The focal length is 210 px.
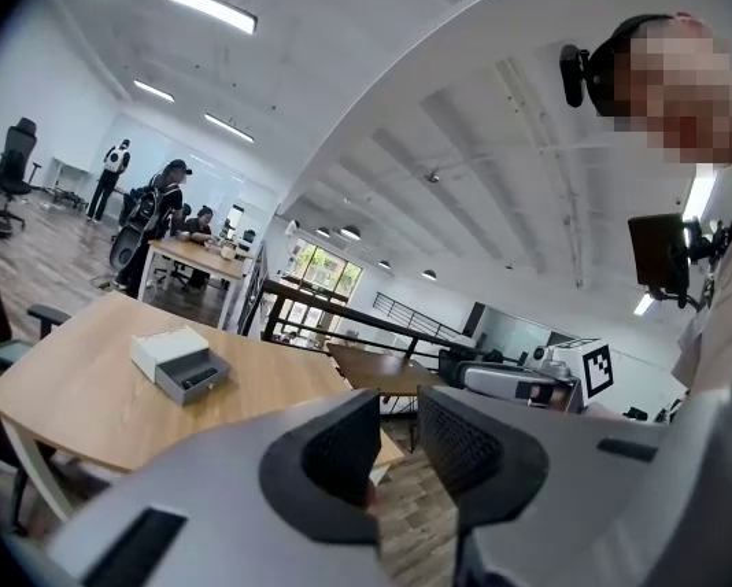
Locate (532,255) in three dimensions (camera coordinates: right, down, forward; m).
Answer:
(3.890, -0.872, 3.887)

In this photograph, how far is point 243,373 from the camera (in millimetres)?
758

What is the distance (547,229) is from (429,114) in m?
2.976

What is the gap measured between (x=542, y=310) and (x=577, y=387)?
20.744 feet

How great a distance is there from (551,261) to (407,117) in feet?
14.680

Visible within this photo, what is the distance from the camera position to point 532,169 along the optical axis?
196.2 cm

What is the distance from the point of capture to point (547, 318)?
4.360m

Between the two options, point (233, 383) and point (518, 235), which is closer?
point (233, 383)

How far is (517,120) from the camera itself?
146.2 cm

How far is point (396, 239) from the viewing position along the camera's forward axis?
7.197 metres

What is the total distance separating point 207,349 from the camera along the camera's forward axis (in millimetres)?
680

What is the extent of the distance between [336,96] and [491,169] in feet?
8.779

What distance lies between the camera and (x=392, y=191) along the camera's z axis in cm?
469.2

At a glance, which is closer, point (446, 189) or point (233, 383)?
point (233, 383)

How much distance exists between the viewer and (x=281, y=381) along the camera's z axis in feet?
2.723

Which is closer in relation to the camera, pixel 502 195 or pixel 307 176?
pixel 307 176

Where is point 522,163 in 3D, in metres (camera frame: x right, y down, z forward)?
(2.054, -1.753, 1.994)
